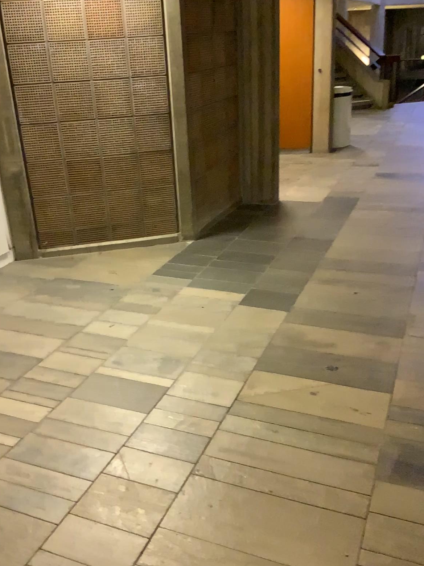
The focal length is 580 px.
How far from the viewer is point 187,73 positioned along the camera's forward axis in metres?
4.28

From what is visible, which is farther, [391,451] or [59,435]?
[59,435]

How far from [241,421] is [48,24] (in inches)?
111

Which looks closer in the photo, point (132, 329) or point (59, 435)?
point (59, 435)

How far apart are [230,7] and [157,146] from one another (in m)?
1.34

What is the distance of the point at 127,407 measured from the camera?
243 centimetres

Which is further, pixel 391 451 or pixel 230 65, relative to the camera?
pixel 230 65

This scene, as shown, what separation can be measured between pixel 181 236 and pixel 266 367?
1948 millimetres

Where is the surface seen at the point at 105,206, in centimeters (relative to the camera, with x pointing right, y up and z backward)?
(-78, 56, -419)

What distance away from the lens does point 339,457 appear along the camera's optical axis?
2107 mm

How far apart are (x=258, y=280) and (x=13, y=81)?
2053mm

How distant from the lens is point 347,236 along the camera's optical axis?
4330mm

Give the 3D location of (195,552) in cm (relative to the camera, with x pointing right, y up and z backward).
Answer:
(-5, -80, -175)

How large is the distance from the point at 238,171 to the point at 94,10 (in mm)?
1799

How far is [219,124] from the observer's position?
4662 mm

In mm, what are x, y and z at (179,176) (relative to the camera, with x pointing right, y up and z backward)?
(-240, 779, -4211)

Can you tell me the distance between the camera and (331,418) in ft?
7.58

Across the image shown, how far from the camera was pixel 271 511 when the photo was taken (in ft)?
6.20

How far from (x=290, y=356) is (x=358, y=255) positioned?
1442 mm

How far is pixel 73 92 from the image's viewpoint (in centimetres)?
383

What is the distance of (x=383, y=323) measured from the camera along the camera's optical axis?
3038 mm

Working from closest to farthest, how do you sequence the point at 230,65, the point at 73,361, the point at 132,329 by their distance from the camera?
the point at 73,361, the point at 132,329, the point at 230,65

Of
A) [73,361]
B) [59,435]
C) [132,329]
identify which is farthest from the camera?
[132,329]
